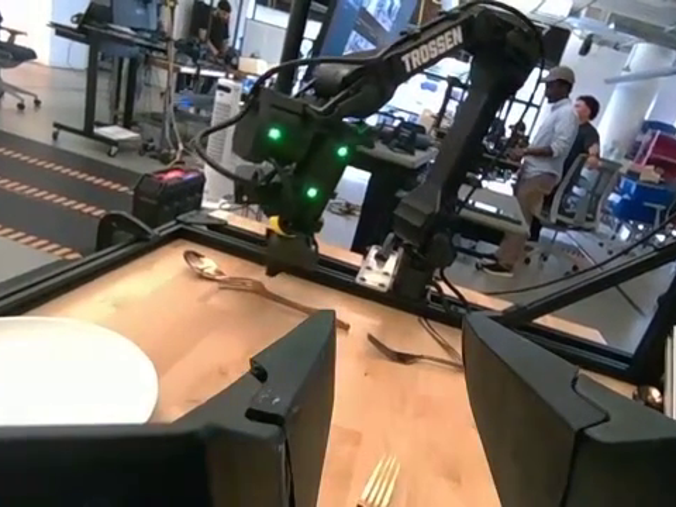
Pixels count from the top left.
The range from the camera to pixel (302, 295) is 64 centimetres.
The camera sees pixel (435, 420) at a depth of 46 centimetres.
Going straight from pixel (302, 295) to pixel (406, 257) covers 16 centimetres.
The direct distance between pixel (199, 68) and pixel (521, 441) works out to 429 centimetres.
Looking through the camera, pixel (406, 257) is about 67 centimetres away.
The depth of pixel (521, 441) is 8 centimetres.
